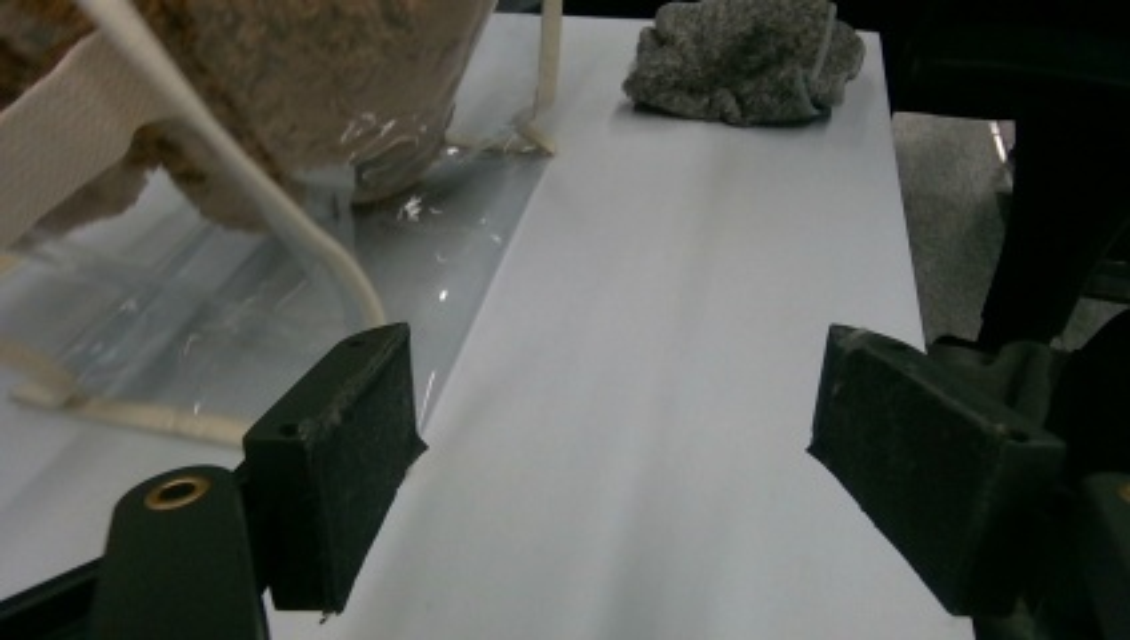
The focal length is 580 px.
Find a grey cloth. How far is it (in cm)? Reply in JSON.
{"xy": [747, 62], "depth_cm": 40.3}
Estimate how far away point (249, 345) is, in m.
0.293
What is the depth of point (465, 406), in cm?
26.3
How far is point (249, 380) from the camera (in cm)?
27.8
